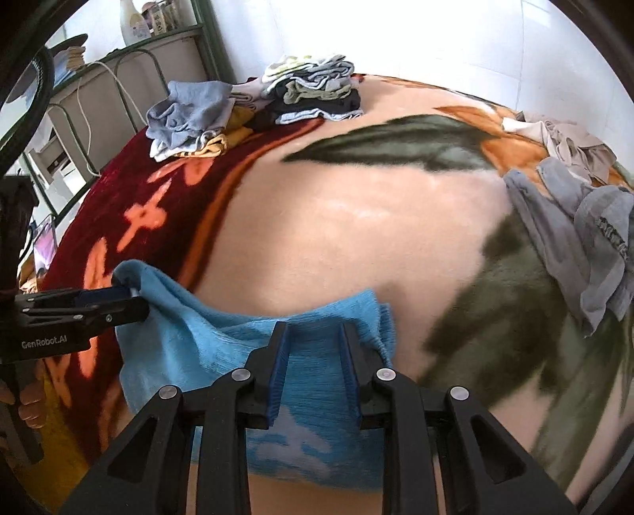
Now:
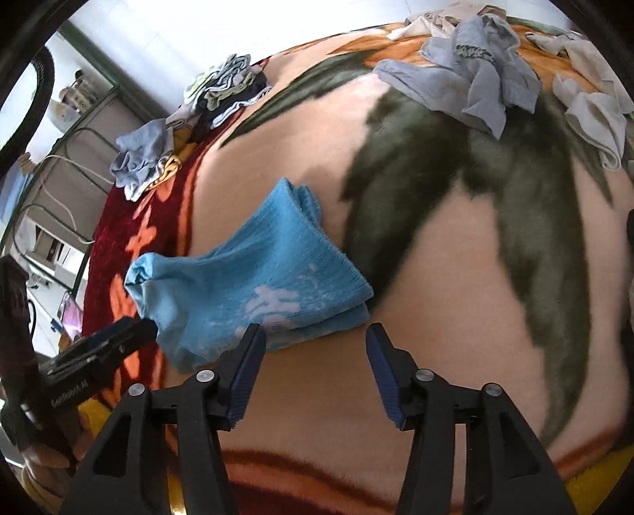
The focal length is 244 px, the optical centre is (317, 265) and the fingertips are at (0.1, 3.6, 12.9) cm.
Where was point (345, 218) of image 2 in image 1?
[421, 374]
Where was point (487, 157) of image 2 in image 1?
[566, 352]
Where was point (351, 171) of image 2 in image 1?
[450, 314]
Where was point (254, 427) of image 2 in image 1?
out of view
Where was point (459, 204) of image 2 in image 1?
[526, 399]
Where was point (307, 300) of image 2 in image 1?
[341, 467]
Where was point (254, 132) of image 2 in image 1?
[336, 170]
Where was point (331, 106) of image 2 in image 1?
[445, 195]
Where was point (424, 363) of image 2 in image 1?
out of view
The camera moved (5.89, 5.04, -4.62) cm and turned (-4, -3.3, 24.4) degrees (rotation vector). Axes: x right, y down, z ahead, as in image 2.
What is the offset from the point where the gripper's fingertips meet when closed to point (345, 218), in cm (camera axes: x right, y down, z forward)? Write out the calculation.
Match in image 1: (421, 374)
Lens distortion: too large to triangulate
Depth ≈ 15.4 cm
Right of the camera = (x − centre x) × depth / focal length = (345 − 317) × 15.4 / 244 = 1.8 cm
Down from the camera = (y − centre y) × depth / focal length = (218 − 265) × 15.4 / 244 = -3.0 cm
Offset = (right, down, depth) − fingertips = (1.8, -3.0, 15.4) − (0.1, 3.6, 12.9) = (1.7, -6.6, 2.5) cm
Between the fingers? no
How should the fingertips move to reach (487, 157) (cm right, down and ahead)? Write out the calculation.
Match in image 1: (566, 352)
Lens distortion: too large to triangulate
Depth ≈ 12.1 cm
Right of the camera ≈ 11.3 cm
Down from the camera ≈ -7.2 cm
Offset = (right, down, depth) − fingertips = (11.3, -7.2, 12.1) − (0.1, 3.6, 12.9) = (11.2, -10.8, -0.8) cm
Between the fingers? no
